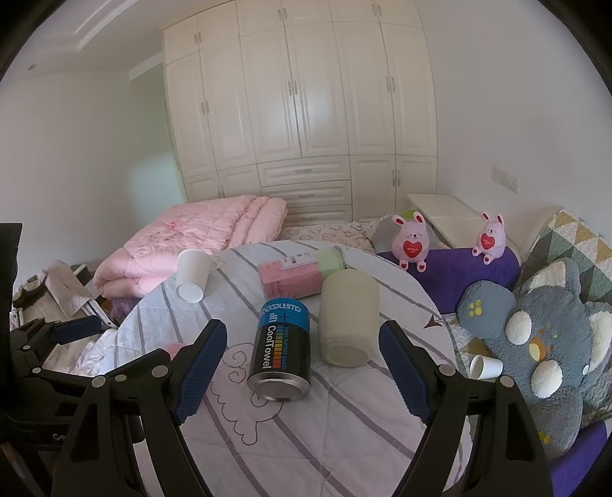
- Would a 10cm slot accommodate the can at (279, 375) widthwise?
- yes
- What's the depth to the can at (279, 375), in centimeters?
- 19.6cm from the camera.
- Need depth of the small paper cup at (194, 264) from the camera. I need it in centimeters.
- The camera is 39.6cm from the small paper cup at (194, 264).
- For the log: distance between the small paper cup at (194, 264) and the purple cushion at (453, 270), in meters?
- approx 0.694m
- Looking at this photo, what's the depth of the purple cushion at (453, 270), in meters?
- 0.615m from the camera.
